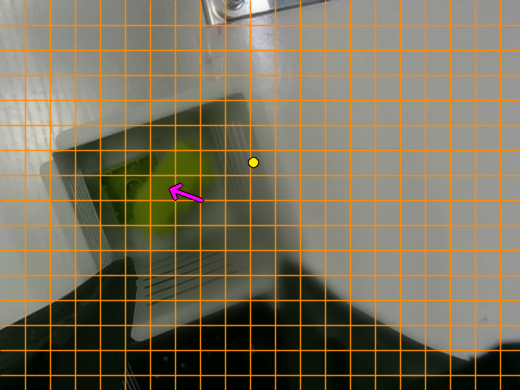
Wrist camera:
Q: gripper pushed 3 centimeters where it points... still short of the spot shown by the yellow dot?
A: Yes
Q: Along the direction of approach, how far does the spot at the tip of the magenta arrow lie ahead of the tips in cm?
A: Roughly 10.0 centimeters
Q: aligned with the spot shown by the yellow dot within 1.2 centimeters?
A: No
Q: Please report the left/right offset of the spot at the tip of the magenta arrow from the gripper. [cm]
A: 2.3 centimeters to the left
